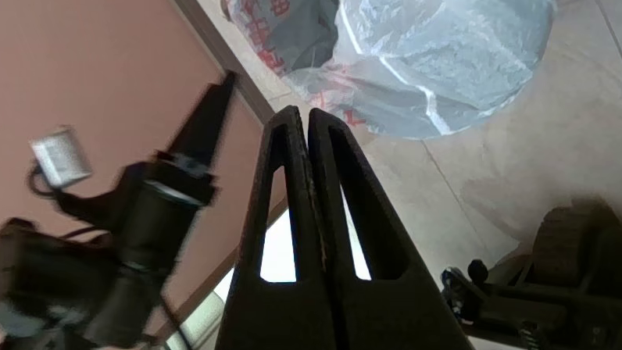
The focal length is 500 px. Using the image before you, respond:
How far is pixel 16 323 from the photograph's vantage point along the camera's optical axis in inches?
12.92

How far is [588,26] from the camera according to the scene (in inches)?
20.91

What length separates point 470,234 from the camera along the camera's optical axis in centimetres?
86.3

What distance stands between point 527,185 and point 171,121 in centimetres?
59.4

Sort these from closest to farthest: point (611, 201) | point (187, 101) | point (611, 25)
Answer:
point (611, 25) → point (611, 201) → point (187, 101)

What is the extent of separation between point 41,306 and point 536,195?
0.627m

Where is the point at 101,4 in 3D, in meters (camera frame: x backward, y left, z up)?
(-0.826, 0.364, 0.297)

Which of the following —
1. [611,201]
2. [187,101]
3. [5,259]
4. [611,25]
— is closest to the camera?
[5,259]

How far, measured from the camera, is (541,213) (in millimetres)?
736

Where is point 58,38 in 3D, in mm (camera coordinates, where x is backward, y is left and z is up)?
(-782, 418, 225)

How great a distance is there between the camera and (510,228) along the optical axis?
0.794m

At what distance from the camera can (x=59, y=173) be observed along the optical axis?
34.6cm

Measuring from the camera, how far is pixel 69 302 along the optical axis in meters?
0.338

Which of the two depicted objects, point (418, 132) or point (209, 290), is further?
point (209, 290)

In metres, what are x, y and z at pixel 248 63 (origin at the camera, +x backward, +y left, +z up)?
(-0.959, 0.123, 0.217)

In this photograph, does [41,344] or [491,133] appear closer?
[41,344]

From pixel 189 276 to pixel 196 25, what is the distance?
470 mm

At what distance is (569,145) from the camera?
2.095 feet

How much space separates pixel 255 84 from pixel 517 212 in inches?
20.62

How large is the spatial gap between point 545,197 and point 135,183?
0.571 meters

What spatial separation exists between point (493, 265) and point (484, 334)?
1.060 ft

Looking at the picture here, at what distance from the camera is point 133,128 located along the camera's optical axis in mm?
854

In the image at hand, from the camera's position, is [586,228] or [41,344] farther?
[586,228]
